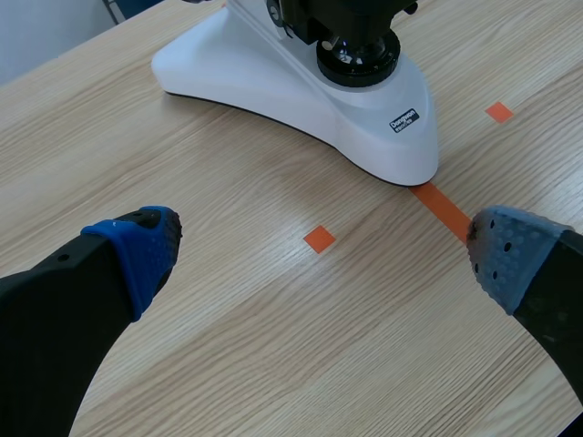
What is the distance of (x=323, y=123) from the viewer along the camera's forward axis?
0.299 metres

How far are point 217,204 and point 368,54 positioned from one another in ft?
0.576

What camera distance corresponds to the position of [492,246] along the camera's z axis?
0.323 feet

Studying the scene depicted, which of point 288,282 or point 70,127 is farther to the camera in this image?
point 70,127

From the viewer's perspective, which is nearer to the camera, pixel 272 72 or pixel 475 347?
pixel 475 347

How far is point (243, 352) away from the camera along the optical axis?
269mm

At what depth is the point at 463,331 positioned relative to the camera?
0.853 feet

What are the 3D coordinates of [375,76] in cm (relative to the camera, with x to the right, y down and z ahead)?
(6.0, -11.1, 26.6)

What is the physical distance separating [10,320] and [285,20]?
0.840ft

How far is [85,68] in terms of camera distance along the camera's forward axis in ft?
1.378

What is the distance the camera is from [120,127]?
1.230 ft

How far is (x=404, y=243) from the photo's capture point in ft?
0.959

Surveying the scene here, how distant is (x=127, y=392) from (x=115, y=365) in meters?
0.024

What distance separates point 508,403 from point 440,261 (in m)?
0.106

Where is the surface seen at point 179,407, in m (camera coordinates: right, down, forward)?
(-0.083, 0.132, 0.257)

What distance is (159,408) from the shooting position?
258 mm

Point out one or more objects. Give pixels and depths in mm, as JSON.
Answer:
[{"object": "small tape square", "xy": [318, 238], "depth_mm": 301}]

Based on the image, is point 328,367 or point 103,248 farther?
point 328,367
